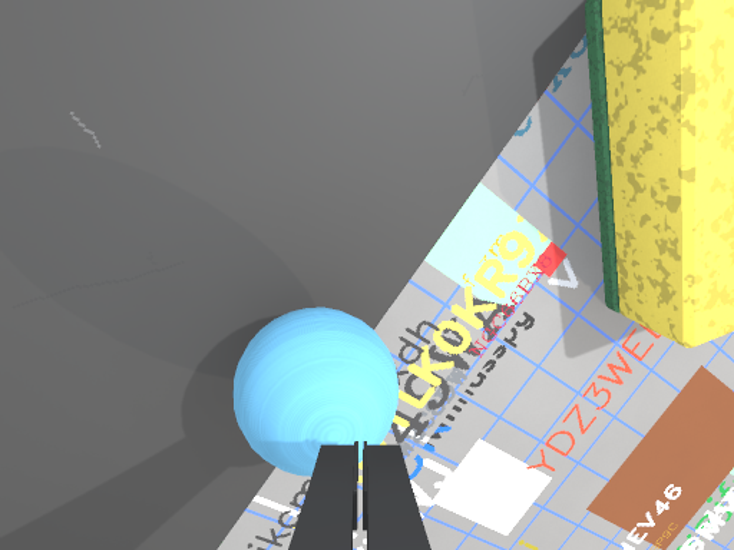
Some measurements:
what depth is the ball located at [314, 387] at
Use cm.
11.3 cm

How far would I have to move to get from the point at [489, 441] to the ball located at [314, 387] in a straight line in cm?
9.7 cm

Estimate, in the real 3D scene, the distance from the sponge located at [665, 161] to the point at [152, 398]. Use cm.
15.4 cm

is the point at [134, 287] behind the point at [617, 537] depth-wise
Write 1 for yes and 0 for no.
0

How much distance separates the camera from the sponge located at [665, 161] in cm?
13.3 cm

